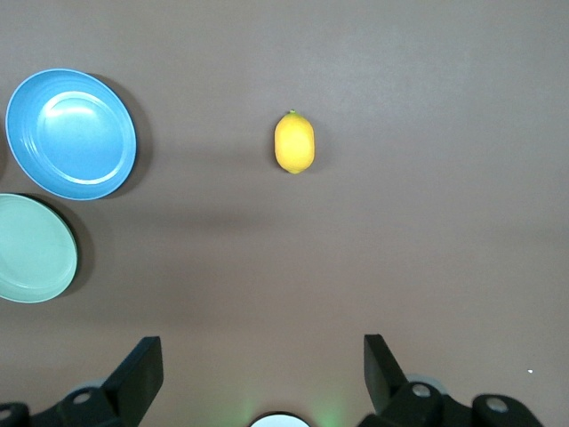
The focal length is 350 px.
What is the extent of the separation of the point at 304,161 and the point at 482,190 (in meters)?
0.302

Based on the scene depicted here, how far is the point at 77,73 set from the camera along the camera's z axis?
0.498 meters

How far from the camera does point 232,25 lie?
49.9 cm

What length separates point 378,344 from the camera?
0.443 feet

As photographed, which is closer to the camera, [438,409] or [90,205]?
[438,409]

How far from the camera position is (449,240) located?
0.580 metres

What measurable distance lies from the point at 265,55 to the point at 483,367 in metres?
0.679

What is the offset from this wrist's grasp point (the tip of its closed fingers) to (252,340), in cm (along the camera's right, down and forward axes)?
(-5.4, 17.4, 47.8)

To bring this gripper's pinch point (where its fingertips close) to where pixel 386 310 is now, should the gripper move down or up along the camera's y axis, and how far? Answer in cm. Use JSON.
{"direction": "down", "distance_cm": 11.2}

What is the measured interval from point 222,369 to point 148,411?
0.623 ft

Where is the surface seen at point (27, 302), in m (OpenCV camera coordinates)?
(-0.460, 0.154, 0.604)

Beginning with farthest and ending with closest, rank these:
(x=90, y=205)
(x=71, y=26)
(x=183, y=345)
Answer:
(x=183, y=345)
(x=90, y=205)
(x=71, y=26)

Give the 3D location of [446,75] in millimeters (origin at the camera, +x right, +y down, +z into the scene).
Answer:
(239, -209, 510)

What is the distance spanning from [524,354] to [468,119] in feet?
1.487

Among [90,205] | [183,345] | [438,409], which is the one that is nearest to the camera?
[438,409]

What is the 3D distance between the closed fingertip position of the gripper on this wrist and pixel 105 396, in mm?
74

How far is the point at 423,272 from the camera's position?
1.961 ft

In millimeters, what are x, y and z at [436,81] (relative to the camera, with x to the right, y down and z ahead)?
(224, -200, 513)

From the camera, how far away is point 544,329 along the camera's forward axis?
623 mm

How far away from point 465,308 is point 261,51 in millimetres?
555

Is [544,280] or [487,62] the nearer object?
[487,62]

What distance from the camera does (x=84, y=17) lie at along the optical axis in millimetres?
500

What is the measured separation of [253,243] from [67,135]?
0.342 metres

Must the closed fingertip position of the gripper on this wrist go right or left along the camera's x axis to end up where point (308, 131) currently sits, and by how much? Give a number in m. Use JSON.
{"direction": "right", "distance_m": 0.042}

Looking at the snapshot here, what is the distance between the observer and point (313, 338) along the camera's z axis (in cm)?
63.8

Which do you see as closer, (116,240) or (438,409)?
(438,409)

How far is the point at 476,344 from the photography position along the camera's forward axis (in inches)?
24.96
